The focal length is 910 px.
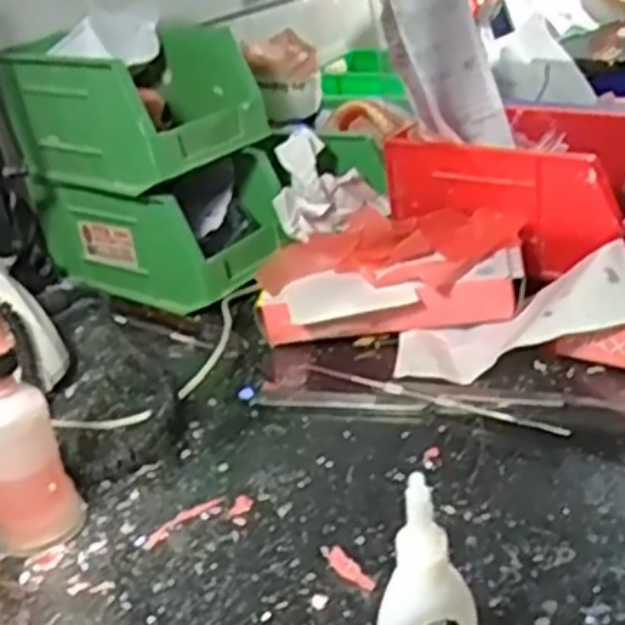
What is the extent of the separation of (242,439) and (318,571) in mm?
115

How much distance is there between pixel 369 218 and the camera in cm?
56.5

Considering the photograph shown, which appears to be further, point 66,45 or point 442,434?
point 66,45

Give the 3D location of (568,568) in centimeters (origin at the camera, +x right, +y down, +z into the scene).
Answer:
(10.5, 10.5, 37.0)

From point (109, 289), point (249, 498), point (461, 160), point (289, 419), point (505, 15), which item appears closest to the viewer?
point (249, 498)

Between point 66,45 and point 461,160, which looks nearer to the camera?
point 461,160

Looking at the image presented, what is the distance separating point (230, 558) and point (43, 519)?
0.294 feet

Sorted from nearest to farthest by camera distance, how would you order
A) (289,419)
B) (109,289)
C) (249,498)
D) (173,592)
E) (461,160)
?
(173,592), (249,498), (289,419), (461,160), (109,289)

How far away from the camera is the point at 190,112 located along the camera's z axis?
651mm

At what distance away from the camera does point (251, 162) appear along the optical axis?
648 mm

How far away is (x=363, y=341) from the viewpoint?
1.839 feet

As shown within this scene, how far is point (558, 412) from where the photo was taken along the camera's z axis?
1.516 feet

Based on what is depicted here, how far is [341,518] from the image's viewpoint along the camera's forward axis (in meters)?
0.414

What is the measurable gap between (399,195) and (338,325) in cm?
13.1

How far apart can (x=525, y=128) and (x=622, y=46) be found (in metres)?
0.311

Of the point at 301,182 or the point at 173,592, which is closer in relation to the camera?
the point at 173,592

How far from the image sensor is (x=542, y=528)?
1.289ft

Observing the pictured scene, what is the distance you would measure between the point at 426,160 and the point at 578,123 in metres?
0.110

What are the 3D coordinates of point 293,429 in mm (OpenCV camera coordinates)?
(-10, 63, 485)

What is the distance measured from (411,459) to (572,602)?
0.373 ft

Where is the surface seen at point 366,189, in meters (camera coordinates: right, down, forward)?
(0.038, -0.085, 0.635)

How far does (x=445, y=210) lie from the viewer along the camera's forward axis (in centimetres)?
62.2

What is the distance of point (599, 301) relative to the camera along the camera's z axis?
490mm
